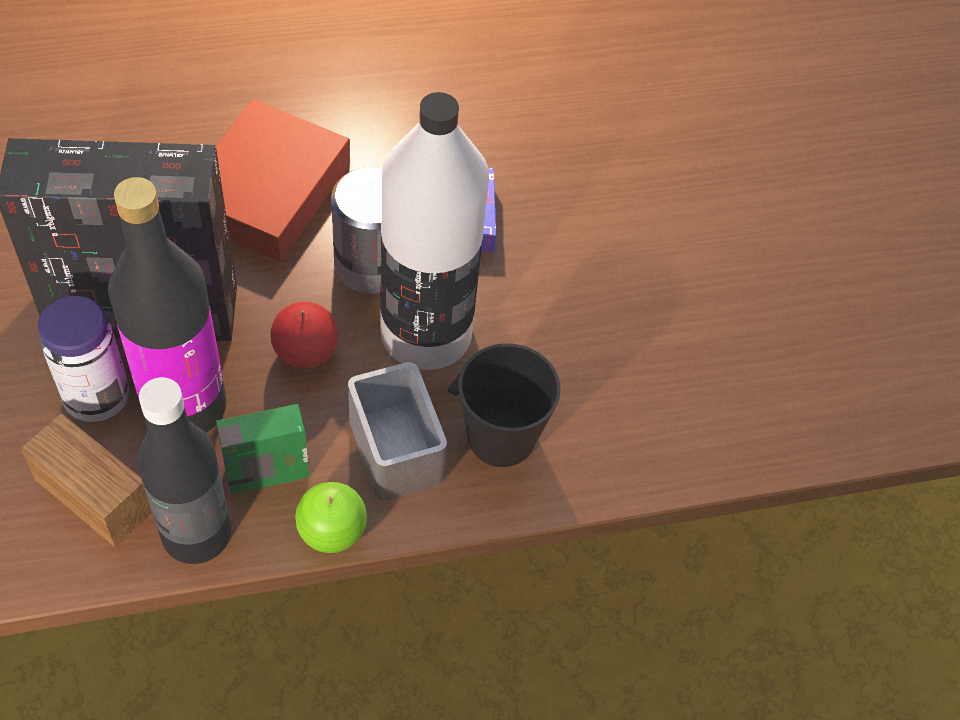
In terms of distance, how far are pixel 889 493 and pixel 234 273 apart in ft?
3.901

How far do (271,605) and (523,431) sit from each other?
866 millimetres

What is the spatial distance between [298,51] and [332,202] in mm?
320

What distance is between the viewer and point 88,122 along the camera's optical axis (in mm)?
1402

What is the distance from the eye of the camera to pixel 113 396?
1190mm

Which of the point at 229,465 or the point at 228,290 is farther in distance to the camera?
the point at 228,290

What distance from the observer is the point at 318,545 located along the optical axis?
1.128 m

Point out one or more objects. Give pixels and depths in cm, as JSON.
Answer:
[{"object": "box", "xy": [263, 448], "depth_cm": 113.0}]

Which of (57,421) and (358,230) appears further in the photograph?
(358,230)

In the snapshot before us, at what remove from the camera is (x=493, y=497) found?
1.199 metres

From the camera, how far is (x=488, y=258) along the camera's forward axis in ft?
4.400

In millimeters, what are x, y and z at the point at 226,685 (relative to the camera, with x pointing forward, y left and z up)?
(1821, 344, -442)

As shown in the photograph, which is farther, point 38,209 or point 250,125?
point 250,125

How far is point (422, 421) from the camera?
3.961ft

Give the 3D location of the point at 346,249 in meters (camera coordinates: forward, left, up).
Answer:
(1.255, 0.125, 0.103)

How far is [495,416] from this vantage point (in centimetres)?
123.9

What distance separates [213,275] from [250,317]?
0.367ft

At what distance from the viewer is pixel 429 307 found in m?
1.179
